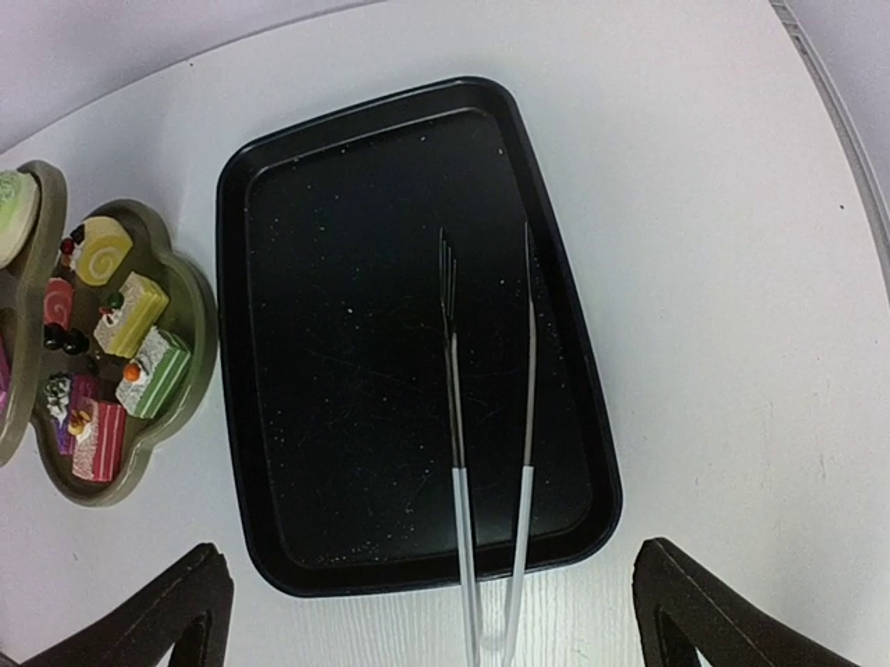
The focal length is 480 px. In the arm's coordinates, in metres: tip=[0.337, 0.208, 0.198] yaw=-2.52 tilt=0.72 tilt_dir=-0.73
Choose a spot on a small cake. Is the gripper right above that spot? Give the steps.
Small cake: pixel (156, 371)
Where the gripper would land: (492, 491)
Error right in the picture: about -0.233 m
Error up in the picture: about 0.077 m
Picture right, in the arm's axes = (cos(yaw), sin(yaw)) = (cos(-2.52), sin(-2.52)) = (-0.813, -0.582)
Picture up, in the arm's axes = (-sin(yaw), cos(yaw)) = (0.582, -0.813)
Move = error right * picture right + error up * picture up = -0.233 * (-0.813, -0.582) + 0.077 * (0.582, -0.813) = (0.234, 0.073) m
New position = tip + move = (0.337, 0.208) + (0.234, 0.073) = (0.571, 0.281) m
Distance to move = sqrt(0.234^2 + 0.073^2) = 0.245 m
Lined up (within 0.02 m)? 0.245 >= 0.02, so no
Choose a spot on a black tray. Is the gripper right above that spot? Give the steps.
Black tray: pixel (335, 204)
Where the gripper would land: (492, 491)
Error right in the picture: about -0.108 m
Error up in the picture: about 0.206 m
Picture right, in the arm's axes = (cos(yaw), sin(yaw)) = (cos(-2.52), sin(-2.52)) = (-0.813, -0.582)
Picture up, in the arm's axes = (-sin(yaw), cos(yaw)) = (0.582, -0.813)
Move = error right * picture right + error up * picture up = -0.108 * (-0.813, -0.582) + 0.206 * (0.582, -0.813) = (0.208, -0.105) m
New position = tip + move = (0.337, 0.208) + (0.208, -0.105) = (0.545, 0.103) m
Distance to move = sqrt(0.208^2 + (-0.105)^2) = 0.233 m
Lined up (within 0.02 m)? 0.233 >= 0.02, so no
